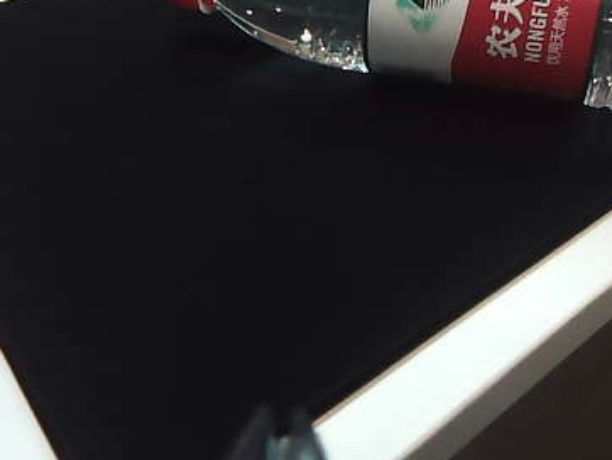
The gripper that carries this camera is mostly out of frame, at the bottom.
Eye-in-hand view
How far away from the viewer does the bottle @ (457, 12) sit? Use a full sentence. The depth at the bottle @ (457, 12) is 293 mm.
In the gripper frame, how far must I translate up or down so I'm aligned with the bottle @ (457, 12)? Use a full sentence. For the arm to point straight at the bottle @ (457, 12), its up/down shift in the end effector's frame is 23 mm down.
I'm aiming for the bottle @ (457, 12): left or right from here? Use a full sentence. Aligning the TCP with the bottle @ (457, 12) requires a shift to the right.
